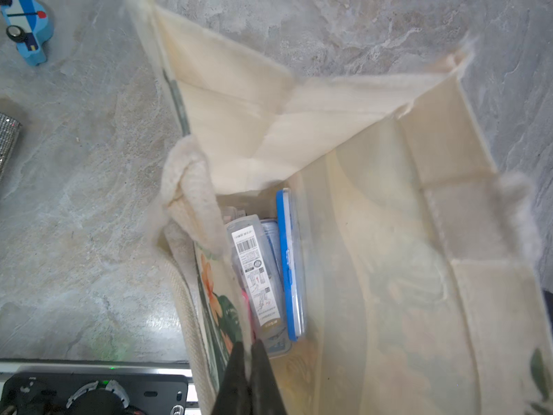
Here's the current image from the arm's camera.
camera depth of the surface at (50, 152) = 24.4 centimeters.
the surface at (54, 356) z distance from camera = 23.4 centimeters.
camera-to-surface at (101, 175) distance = 26.1 centimeters.
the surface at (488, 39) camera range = 48.7 centimeters.
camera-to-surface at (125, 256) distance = 26.5 centimeters.
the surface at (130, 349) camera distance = 26.2 centimeters.
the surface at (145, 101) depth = 28.1 centimeters.
